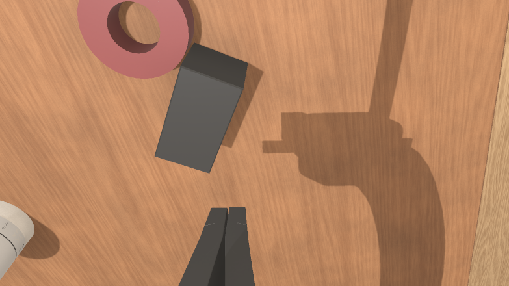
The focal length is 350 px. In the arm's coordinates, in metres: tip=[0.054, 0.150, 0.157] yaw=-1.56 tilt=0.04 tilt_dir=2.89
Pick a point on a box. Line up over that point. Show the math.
Box: at (201, 107)
Where the gripper would land: (247, 100)
Offset right in the image ≈ -0.025 m
Offset up in the image ≈ 0.017 m
Image right, in the arm's axes = (cos(yaw), sin(yaw)) = (cos(-1.56), sin(-1.56)) = (0.011, -1.000)
Image up, in the arm's axes = (-sin(yaw), cos(yaw)) = (1.000, 0.011)
Move = offset right × image right + offset up × image up = -0.025 × (0.011, -1.000) + 0.017 × (1.000, 0.011) = (0.017, 0.025) m
Goal = tip + move = (0.054, 0.150) + (0.017, 0.025) = (0.071, 0.175) m
Distance to move = √(0.017² + 0.025²) = 0.030 m
Lined up to begin with (within 0.02 m)? 0.030 ≥ 0.02, so no
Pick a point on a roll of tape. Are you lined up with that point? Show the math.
Roll of tape: at (114, 37)
Where the gripper would land: (247, 100)
Offset right in the image ≈ -0.079 m
Offset up in the image ≈ 0.055 m
Image right, in the arm's axes = (cos(yaw), sin(yaw)) = (cos(-1.56), sin(-1.56)) = (0.011, -1.000)
Image up, in the arm's axes = (-sin(yaw), cos(yaw)) = (1.000, 0.011)
Move = offset right × image right + offset up × image up = -0.079 × (0.011, -1.000) + 0.055 × (1.000, 0.011) = (0.054, 0.080) m
Goal = tip + move = (0.054, 0.150) + (0.054, 0.080) = (0.108, 0.230) m
Distance to move = √(0.054² + 0.080²) = 0.097 m
Lined up (within 0.02 m)? 0.097 ≥ 0.02, so no
